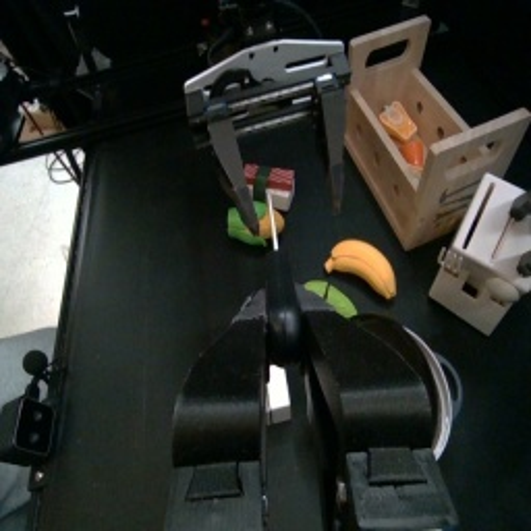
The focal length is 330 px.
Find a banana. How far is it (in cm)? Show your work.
Position in the image: (361, 258)
Endpoints: (332, 251), (395, 278)
Apparent span = √((395 − 332)² + (278 − 251)²) = 69 px
True span ≈ 8.8 cm
Depth = focal length × true span / apparent span = 330 × 8.8 / 69 = 42.1 cm
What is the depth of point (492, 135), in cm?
37.6
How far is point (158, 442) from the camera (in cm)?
38.0
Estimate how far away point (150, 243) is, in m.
0.527
